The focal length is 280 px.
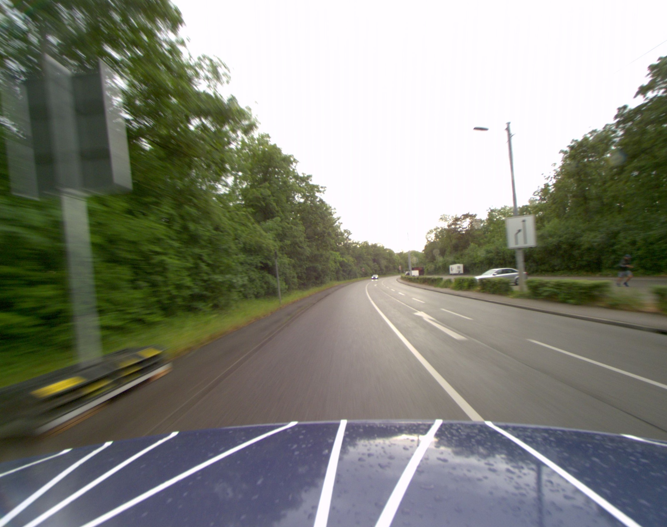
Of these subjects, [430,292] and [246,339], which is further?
[430,292]

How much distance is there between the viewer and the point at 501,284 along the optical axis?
49.6 ft

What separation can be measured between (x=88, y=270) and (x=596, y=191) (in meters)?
43.3

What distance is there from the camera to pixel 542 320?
8983 millimetres

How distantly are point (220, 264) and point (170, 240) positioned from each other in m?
3.44

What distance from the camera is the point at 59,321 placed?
6.03 metres

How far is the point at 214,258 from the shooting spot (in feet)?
39.4

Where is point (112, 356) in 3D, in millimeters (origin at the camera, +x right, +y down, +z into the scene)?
(-4322, 1839, 5605)

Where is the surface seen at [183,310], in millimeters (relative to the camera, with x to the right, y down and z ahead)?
(-5741, 1822, 11016)

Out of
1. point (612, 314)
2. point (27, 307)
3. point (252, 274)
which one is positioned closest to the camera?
point (27, 307)

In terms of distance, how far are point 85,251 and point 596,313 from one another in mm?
14848

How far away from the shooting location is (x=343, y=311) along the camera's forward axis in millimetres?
13089

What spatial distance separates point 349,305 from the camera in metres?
15.5

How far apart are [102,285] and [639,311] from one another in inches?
569

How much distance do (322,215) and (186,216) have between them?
21.6 m

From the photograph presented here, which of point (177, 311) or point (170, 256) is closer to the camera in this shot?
point (170, 256)

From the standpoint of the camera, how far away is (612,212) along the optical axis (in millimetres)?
30087

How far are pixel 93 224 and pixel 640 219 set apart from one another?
3834 centimetres

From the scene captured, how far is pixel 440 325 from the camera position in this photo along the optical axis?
8548 millimetres

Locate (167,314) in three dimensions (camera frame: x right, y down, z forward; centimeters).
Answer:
(-572, 179, 991)

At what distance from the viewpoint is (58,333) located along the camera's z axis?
5.84 metres

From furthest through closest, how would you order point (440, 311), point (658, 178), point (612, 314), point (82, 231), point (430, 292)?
point (658, 178), point (430, 292), point (440, 311), point (612, 314), point (82, 231)

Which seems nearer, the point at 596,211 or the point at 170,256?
the point at 170,256
